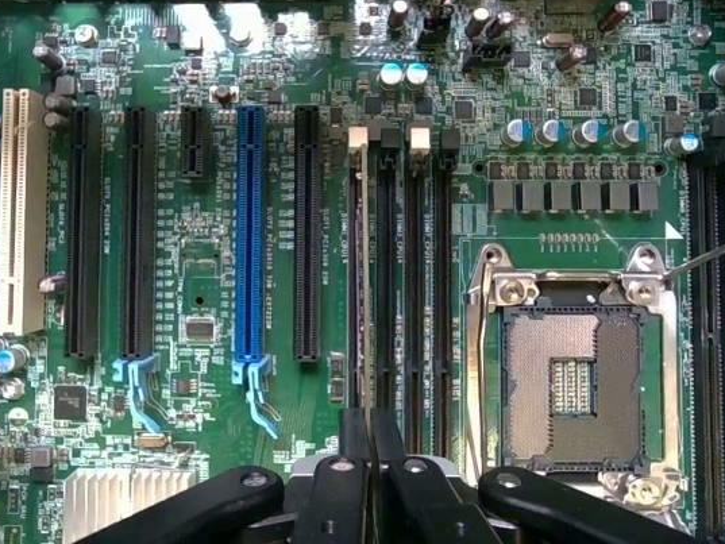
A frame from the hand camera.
Q1. Looking from the camera, where would a wedge on the CPU socket stop it from drifting sideways into the ram, left or right?
A1. left

Q2. If this camera image were flipped horizontally twice, which side of the ram would the CPU socket be on: right or left?
A2. right

Q3. If each object's y is its pixel distance from the top edge of the image, which is nearer zero, the ram or the CPU socket?
A3. the ram

